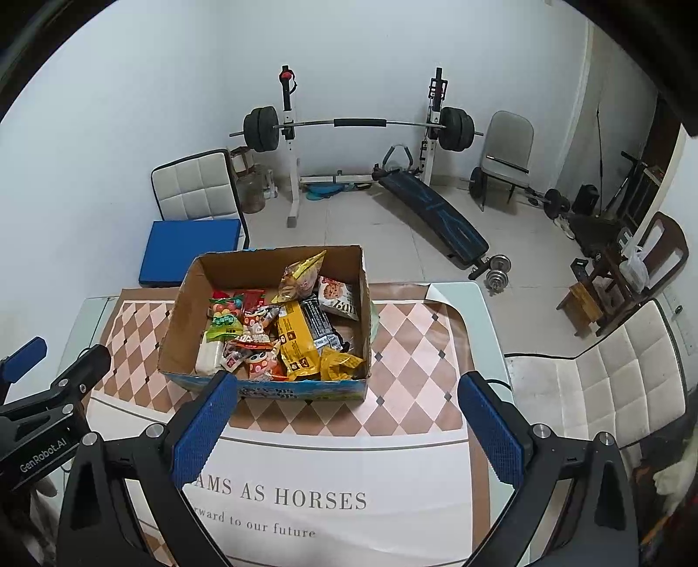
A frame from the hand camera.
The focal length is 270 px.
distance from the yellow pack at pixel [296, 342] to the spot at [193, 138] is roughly 129 centimeters
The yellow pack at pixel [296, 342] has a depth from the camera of 43 centimeters.
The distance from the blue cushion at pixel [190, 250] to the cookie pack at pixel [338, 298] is 73 centimeters.
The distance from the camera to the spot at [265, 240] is 163 centimeters.
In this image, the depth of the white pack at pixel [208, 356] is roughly 41 centimeters.
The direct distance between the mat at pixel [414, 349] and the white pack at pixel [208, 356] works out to 36 centimeters.
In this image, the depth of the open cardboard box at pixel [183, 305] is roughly 42 centimeters.
